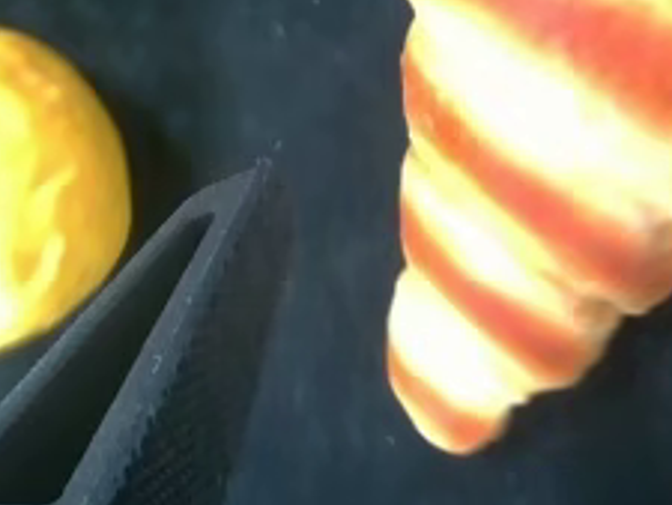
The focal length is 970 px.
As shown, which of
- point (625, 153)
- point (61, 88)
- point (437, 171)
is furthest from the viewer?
point (61, 88)

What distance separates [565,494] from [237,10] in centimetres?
13.2

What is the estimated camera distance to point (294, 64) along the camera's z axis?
0.221 metres

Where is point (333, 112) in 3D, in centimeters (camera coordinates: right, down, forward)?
(0.0, -3.1, 22.0)

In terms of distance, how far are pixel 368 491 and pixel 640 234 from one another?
0.103 meters

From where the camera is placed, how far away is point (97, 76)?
236 mm

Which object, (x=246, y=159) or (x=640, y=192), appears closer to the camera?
(x=640, y=192)

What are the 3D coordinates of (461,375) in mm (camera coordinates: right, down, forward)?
(25, 24, 193)

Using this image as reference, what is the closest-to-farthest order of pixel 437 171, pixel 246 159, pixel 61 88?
pixel 437 171 → pixel 61 88 → pixel 246 159

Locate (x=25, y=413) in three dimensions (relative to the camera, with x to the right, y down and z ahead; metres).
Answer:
(-0.025, 0.014, 0.089)

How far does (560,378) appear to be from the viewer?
0.190 m

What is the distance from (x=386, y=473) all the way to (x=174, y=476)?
148 millimetres

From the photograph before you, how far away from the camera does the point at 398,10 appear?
211 millimetres

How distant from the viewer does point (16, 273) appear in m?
0.199

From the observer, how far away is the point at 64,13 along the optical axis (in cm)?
23.5

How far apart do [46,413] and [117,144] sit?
13.5 cm

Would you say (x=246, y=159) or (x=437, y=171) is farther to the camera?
(x=246, y=159)

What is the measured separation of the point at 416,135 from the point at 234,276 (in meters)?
0.085

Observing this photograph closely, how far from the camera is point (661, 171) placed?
6.27 inches

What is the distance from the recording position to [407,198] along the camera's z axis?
7.43 inches

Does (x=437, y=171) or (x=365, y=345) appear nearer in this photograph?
(x=437, y=171)

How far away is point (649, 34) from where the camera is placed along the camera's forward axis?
0.504ft

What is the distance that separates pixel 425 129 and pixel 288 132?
0.052m
